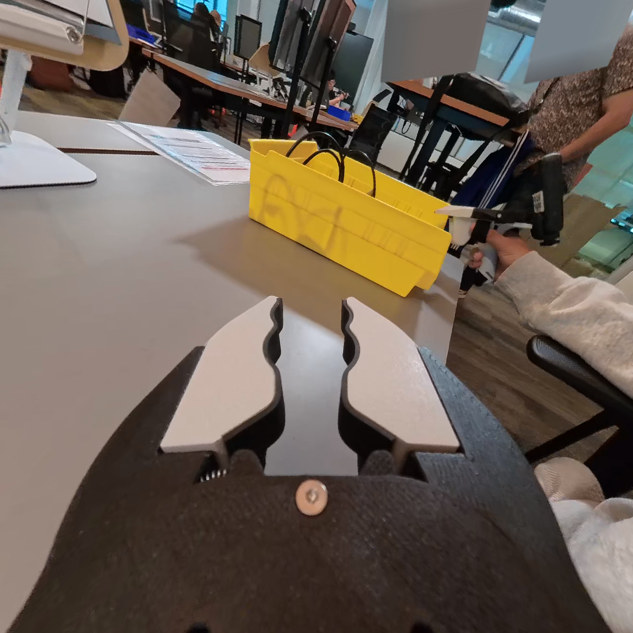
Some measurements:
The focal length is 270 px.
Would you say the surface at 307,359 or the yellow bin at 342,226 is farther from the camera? The yellow bin at 342,226, it's more distant.
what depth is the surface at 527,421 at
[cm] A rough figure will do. 138 centimeters or so.
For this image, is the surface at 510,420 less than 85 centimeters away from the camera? No
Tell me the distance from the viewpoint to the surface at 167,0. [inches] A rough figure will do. It's 97 inches away.
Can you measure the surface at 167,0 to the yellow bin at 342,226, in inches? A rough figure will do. About 149 inches apart.
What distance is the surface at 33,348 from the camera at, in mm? The depth is 169 millimeters.
